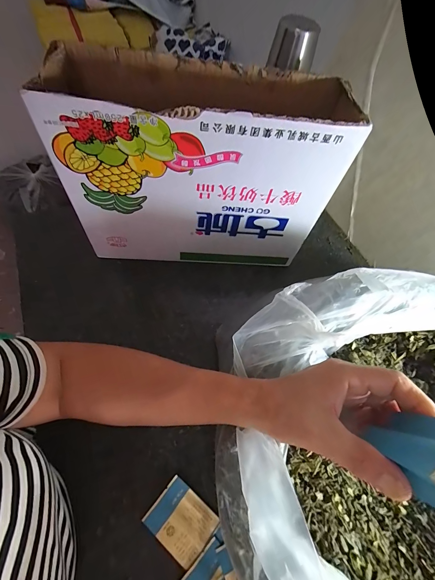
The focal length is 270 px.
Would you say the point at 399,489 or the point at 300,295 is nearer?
the point at 399,489

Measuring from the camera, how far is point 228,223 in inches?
15.65

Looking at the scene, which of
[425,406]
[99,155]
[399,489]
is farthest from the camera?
[99,155]

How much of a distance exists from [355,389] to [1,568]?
0.886ft

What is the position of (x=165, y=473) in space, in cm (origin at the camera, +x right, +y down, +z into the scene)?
(-6.3, 22.2, 32.3)

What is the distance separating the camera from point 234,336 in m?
0.270

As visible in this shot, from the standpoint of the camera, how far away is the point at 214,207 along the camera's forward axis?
37.2 centimetres

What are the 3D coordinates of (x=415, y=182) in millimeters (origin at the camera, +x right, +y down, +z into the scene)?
(316, -172, 425)

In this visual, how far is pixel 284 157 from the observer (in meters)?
0.304

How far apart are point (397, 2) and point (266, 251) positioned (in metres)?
0.380

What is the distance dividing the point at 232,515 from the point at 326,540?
76 mm

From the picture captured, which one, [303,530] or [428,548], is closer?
[303,530]

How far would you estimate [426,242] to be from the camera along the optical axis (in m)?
0.429

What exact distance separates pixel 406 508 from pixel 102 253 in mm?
505

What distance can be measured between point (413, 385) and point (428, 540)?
0.162m

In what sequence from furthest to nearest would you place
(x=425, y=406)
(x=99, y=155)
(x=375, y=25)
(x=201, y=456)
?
1. (x=375, y=25)
2. (x=201, y=456)
3. (x=99, y=155)
4. (x=425, y=406)

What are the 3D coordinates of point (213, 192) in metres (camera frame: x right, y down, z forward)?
(-0.006, -0.127, 0.348)

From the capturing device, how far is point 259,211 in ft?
1.238

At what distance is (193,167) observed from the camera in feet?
1.034

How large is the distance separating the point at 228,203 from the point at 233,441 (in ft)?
0.934

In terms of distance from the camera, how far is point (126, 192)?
34.6cm

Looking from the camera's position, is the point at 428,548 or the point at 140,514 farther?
the point at 140,514

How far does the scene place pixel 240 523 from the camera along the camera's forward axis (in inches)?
8.74
